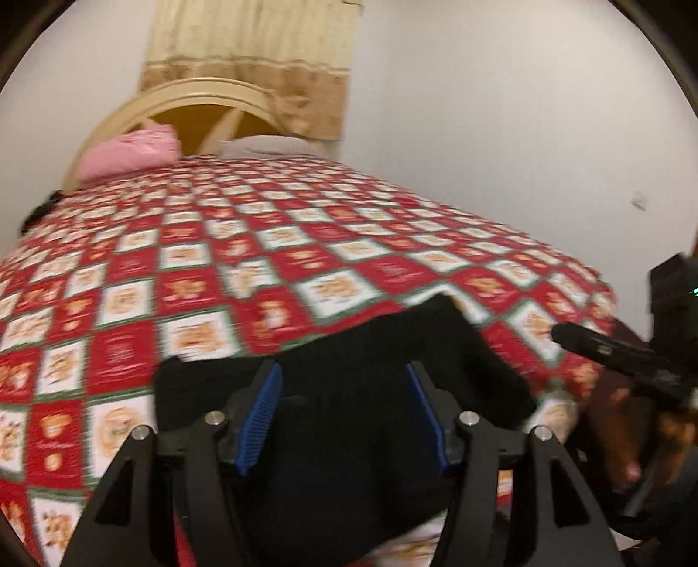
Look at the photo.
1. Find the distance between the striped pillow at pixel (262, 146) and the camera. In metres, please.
1.300 m.
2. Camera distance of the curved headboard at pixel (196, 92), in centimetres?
108.5 cm.
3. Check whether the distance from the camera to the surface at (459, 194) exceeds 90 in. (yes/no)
No.
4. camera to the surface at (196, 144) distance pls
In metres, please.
1.297 m.
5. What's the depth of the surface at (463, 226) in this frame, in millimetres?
664 mm.
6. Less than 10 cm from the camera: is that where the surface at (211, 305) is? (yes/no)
No.
